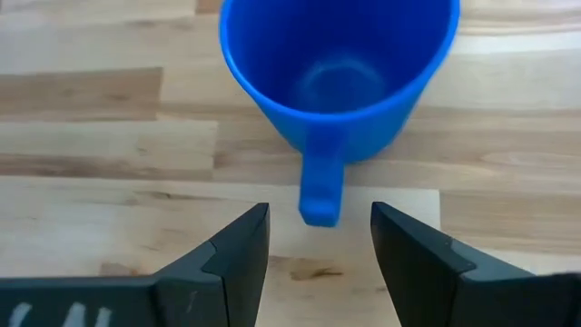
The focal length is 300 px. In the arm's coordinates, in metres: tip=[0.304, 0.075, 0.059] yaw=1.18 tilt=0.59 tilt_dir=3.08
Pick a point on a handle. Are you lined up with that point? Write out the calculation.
Handle: at (323, 166)
Spot straight below the gripper: (328, 215)
Offset right in the image ~ -0.002 m
Offset up in the image ~ 0.020 m
Image right, in the arm's axes = (cos(yaw), sin(yaw)) = (cos(1.18), sin(1.18)) = (0.381, 0.925)
Image up, in the arm's axes = (-sin(yaw), cos(yaw)) = (-0.925, 0.381)
Move = offset right * image right + offset up * image up = -0.002 * (0.381, 0.925) + 0.020 * (-0.925, 0.381) = (-0.019, 0.006) m
New position = tip + move = (0.304, 0.075) + (-0.019, 0.006) = (0.285, 0.081) m
Length of the move = sqrt((-0.019)**2 + 0.006**2) = 0.01992 m
Lined up (within 0.02 m)? 0.01992 < 0.02, so yes
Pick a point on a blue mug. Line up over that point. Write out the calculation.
Blue mug: at (333, 60)
Spot straight below the gripper: (328, 215)
Offset right in the image ~ -0.001 m
Offset up in the image ~ 0.102 m
Image right, in the arm's axes = (cos(yaw), sin(yaw)) = (cos(1.18), sin(1.18)) = (0.381, 0.925)
Image up, in the arm's axes = (-sin(yaw), cos(yaw)) = (-0.925, 0.381)
Move = offset right * image right + offset up * image up = -0.001 * (0.381, 0.925) + 0.102 * (-0.925, 0.381) = (-0.095, 0.038) m
New position = tip + move = (0.304, 0.075) + (-0.095, 0.038) = (0.209, 0.113) m
Length of the move = sqrt((-0.095)**2 + 0.038**2) = 0.102 m
Lined up before the move (within 0.02 m)? 0.102 >= 0.02, so no
